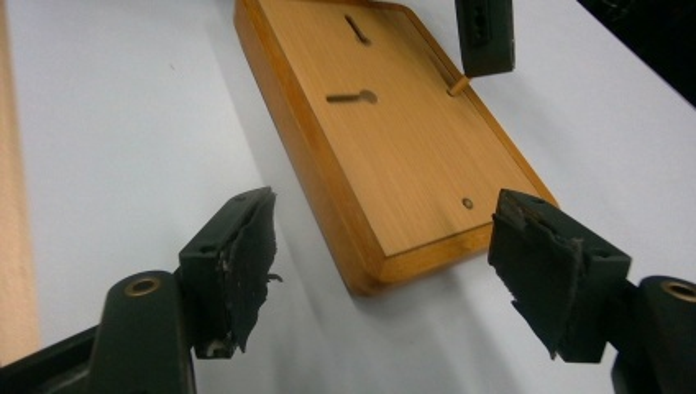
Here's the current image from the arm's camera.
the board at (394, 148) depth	165 mm.
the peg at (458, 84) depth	195 mm.
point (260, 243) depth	88 mm.
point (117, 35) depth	179 mm.
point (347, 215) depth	138 mm.
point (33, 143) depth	139 mm.
